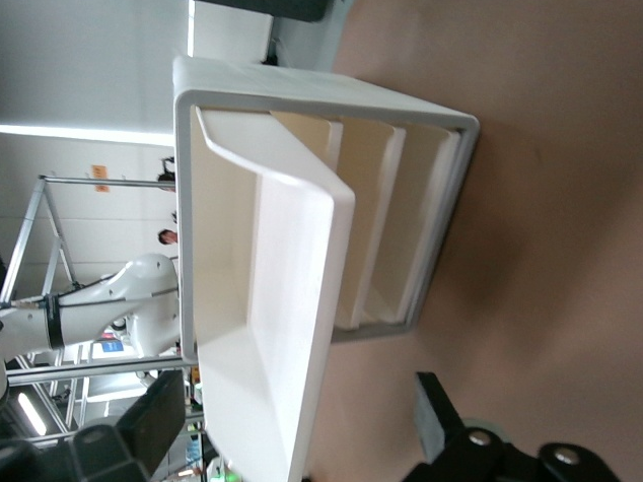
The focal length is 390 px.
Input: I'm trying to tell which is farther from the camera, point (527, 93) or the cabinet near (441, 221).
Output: The cabinet near (441, 221).
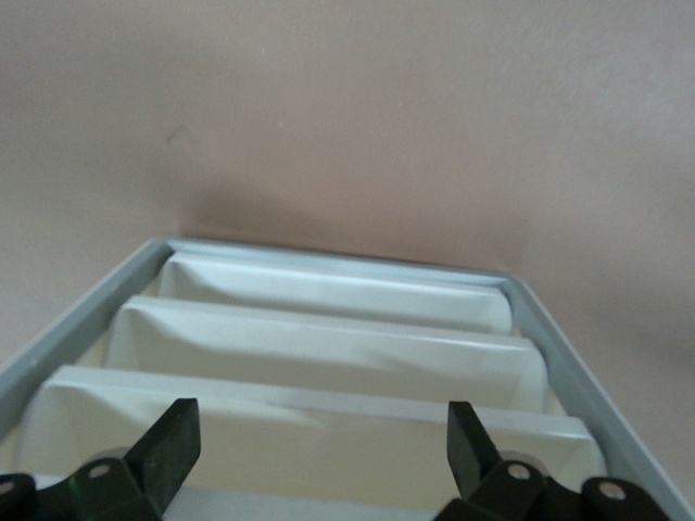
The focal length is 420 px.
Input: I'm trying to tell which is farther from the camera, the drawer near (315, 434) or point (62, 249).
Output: Point (62, 249).
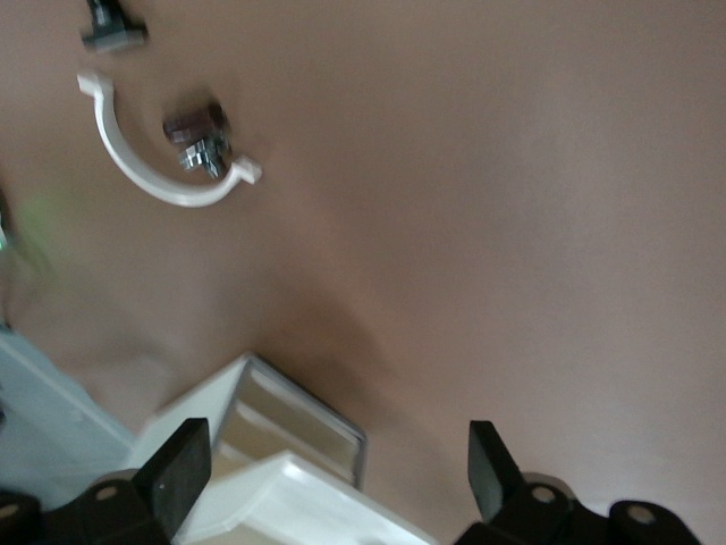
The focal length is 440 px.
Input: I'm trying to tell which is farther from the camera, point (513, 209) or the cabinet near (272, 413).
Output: The cabinet near (272, 413).
